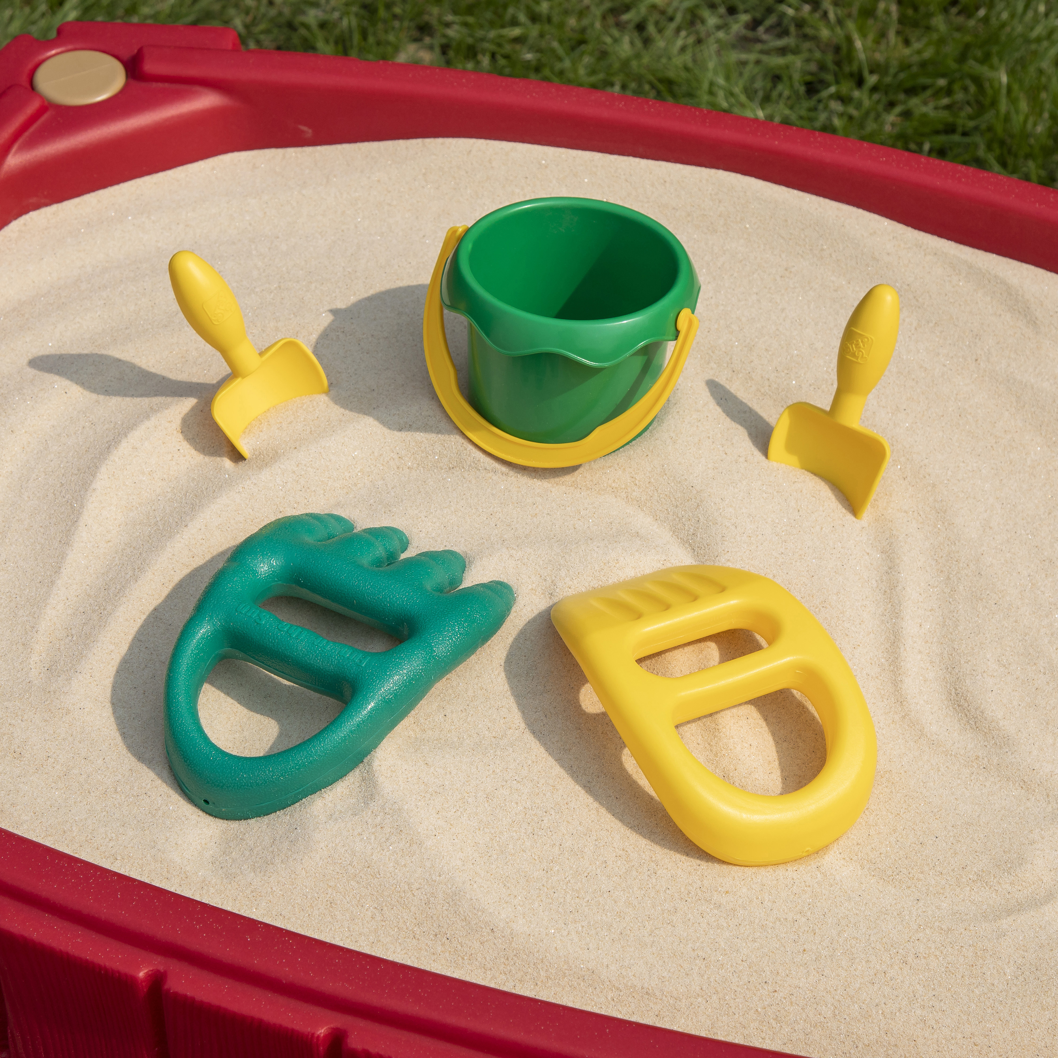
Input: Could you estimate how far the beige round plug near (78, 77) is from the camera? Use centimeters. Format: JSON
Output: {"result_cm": 124.6}
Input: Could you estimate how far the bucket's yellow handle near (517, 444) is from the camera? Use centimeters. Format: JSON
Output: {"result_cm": 108.0}
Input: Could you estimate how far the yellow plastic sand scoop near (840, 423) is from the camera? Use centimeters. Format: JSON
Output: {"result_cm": 105.9}
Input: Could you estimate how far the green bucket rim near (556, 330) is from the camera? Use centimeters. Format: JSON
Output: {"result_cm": 99.0}
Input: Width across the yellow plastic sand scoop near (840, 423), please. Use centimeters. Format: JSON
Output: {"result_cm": 6.8}
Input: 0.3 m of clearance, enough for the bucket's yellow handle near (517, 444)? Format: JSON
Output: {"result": true}
